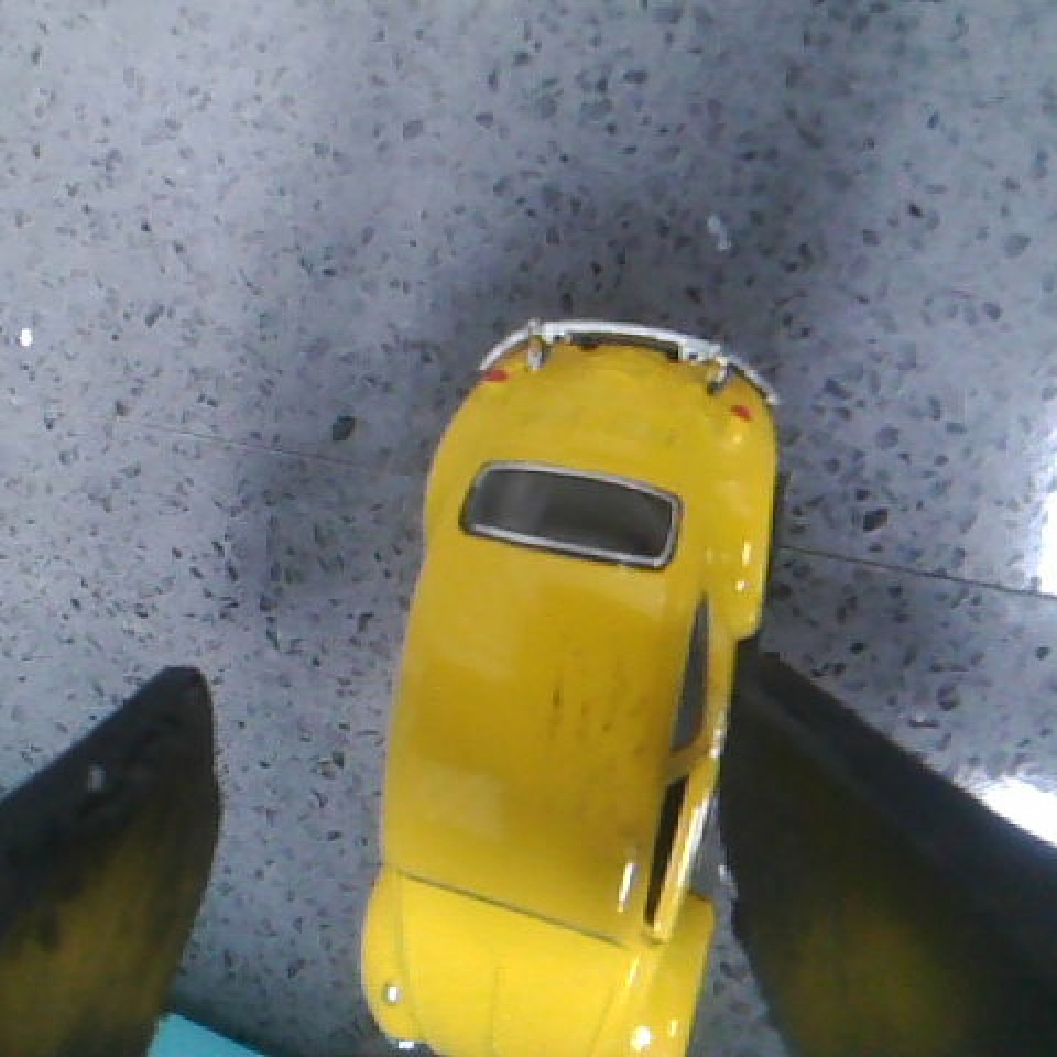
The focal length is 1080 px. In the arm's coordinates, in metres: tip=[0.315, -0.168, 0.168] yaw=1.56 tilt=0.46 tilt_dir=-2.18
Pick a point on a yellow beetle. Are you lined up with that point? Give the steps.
Yellow beetle: at (573, 705)
Where the gripper would land: (482, 767)
Error right in the image ≈ 0.010 m
Error up in the image ≈ 0.008 m
Image right, in the arm's axes = (cos(yaw), sin(yaw)) = (cos(1.56), sin(1.56)) = (0.011, 1.000)
Image up, in the arm's axes = (-sin(yaw), cos(yaw)) = (-1.000, 0.011)
Move = error right · image right + error up · image up = 0.010 · (0.011, 1.000) + 0.008 · (-1.000, 0.011) = (-0.008, 0.010) m
Goal = tip + move = (0.315, -0.168) + (-0.008, 0.010) = (0.307, -0.158) m
Distance to move = √((-0.008)² + 0.010²) = 0.013 m
Lined up (within 0.02 m)? 0.013 < 0.02, so yes
